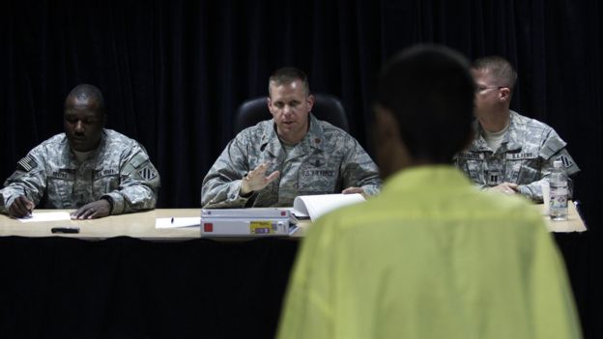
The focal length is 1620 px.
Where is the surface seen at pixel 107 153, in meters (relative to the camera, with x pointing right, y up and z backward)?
(-0.86, 0.07, -7.19)

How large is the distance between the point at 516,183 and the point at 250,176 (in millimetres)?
1238

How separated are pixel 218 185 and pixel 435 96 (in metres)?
4.60

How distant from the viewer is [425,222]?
6.98ft

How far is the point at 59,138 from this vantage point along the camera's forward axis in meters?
7.31

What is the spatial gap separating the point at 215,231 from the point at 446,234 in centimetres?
331

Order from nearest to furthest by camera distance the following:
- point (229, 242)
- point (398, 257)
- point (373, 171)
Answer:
point (398, 257), point (229, 242), point (373, 171)

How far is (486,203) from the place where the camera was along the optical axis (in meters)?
2.16

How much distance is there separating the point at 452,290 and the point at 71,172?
519 cm

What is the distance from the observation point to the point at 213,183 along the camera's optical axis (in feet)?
22.0

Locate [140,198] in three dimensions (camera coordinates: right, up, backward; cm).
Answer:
(-66, -12, -668)

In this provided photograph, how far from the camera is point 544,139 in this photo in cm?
681

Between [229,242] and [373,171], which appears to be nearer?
[229,242]

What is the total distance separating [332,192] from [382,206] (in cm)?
480

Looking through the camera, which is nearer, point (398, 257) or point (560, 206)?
point (398, 257)

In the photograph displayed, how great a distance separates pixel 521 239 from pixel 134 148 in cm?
518

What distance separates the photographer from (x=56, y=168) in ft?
23.5

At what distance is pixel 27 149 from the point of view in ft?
29.7

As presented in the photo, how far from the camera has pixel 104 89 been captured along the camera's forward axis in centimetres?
895

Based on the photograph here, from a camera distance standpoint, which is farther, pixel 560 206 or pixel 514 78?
pixel 514 78

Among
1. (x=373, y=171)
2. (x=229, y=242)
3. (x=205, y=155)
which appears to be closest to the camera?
(x=229, y=242)

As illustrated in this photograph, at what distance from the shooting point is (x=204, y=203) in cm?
666

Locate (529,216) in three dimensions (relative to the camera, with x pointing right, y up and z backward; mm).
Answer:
(303, -63, -2161)
